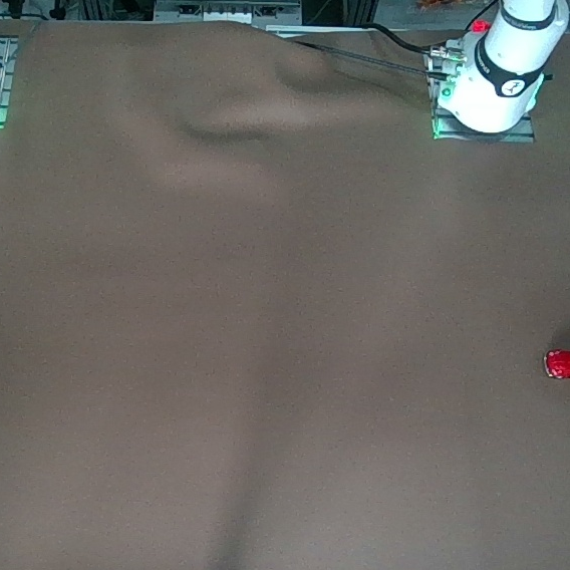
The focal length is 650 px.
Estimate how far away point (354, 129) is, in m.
1.241
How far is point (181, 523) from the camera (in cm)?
102.1
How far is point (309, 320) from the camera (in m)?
1.123
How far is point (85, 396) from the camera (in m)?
1.083
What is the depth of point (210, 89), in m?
1.266
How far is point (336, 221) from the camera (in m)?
1.186
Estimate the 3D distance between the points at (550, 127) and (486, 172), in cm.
16.8
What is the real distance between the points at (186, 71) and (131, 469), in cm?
77.8
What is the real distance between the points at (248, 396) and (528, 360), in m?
0.477
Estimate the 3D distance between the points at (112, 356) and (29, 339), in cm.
14.6
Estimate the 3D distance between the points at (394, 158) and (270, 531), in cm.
72.3
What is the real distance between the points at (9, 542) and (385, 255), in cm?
79.3
